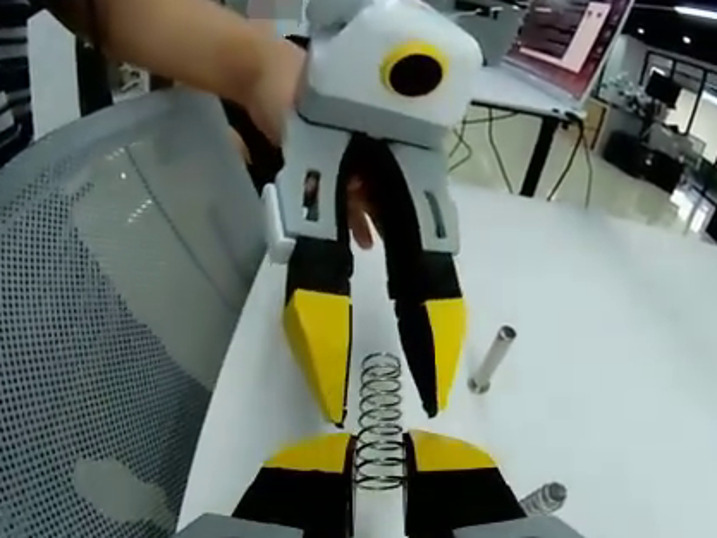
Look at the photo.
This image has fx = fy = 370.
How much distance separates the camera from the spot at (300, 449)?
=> 0.093m.
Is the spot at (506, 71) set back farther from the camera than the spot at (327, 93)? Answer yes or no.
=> Yes.
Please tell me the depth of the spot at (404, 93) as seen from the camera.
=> 0.141m.
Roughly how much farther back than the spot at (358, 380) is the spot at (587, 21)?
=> 0.178m.
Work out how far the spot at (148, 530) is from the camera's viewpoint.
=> 0.157m.
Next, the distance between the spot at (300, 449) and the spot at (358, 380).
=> 0.151m.
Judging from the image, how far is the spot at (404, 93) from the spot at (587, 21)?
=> 0.577m.
